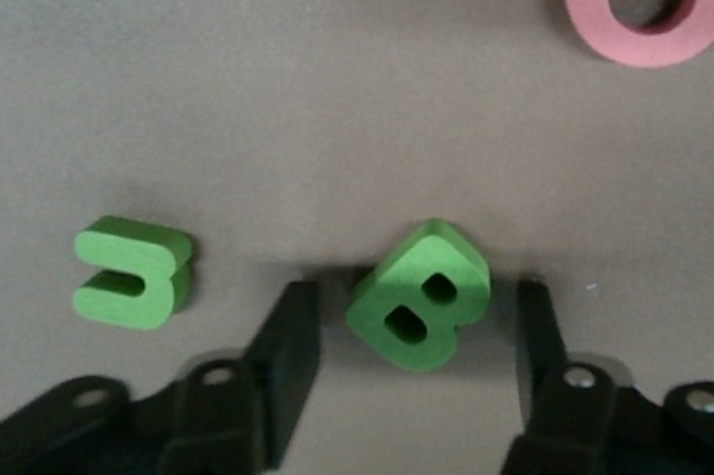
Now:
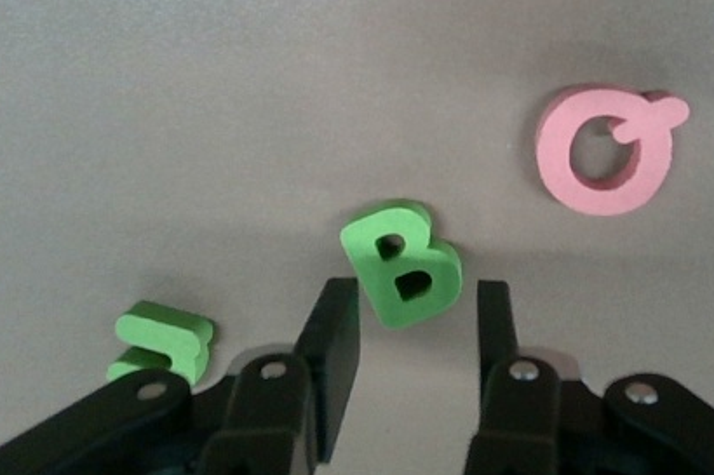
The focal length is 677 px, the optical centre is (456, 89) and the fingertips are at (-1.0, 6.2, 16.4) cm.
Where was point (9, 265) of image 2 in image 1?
out of view
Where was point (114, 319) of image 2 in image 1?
[73, 237]
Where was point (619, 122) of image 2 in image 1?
out of view
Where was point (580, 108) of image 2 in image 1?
out of view
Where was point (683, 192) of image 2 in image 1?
out of view
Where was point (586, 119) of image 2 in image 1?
out of view
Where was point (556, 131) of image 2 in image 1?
out of view
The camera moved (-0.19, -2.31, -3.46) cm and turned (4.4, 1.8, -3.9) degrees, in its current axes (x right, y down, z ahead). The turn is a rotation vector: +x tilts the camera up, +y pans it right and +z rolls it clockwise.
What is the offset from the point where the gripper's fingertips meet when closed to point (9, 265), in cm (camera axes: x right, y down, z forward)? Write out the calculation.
Match in image 1: out of view, so can't triangulate
Depth by eye ≈ 18.7 cm
Right of the camera ≈ -12.5 cm
Down from the camera ≈ 4.9 cm
From the fingertips = (right, down, depth) − fingertips = (-12.5, 4.9, 18.7) − (-1.0, 6.2, 16.4) = (-11.5, -1.3, 2.3) cm
Is that point where the fingertips would close? no
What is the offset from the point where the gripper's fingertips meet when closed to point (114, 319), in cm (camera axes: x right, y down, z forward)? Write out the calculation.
Match in image 1: (73, 237)
Lens distortion: small
Corrected for the turn = (73, 237) rotated by (-4.4, -1.8, 3.9) degrees = (25, 267)
Parallax in x = 25 − 114 = -89 px
Pixels from centre = 25 − 456 = -431 px
Depth = (focal length × move right − pixels from centre × move ahead) / parallax = (677 × (-0.19) − (-431) × (-3.46)) / (-89) = (-128.63 − 1491.26) / (-89) = -1619.89 / (-89) = 18.2 cm
Right of the camera ≈ -9.3 cm
Down from the camera ≈ 6.3 cm
From the fingertips = (right, down, depth) − fingertips = (-9.3, 6.3, 18.2) − (-1.0, 6.2, 16.4) = (-8.3, 0.1, 1.8) cm
Is that point where the fingertips would close? no
